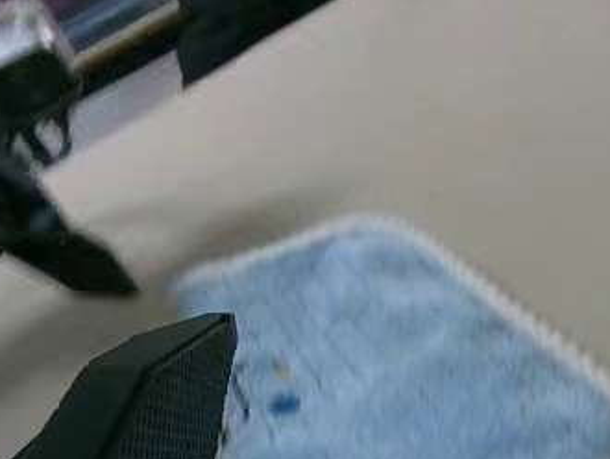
Between the spot at pixel (12, 208) and the spot at pixel (520, 382), the one that comes first in depth is the spot at pixel (520, 382).
Comparing the spot at pixel (396, 272) and the spot at pixel (337, 198), the more distant object is the spot at pixel (337, 198).
From where the picture was taken, the spot at pixel (353, 361) is about 10 in away.
Going straight from the spot at pixel (12, 208) to the spot at pixel (570, 306) covers 9 in.
The spot at pixel (400, 326) lies at roughly 10 in from the camera.
The distance from the camera to the spot at pixel (570, 306) is 9 in.
A straight line from the spot at pixel (337, 198) to the spot at pixel (396, 272) would be 3 in long.
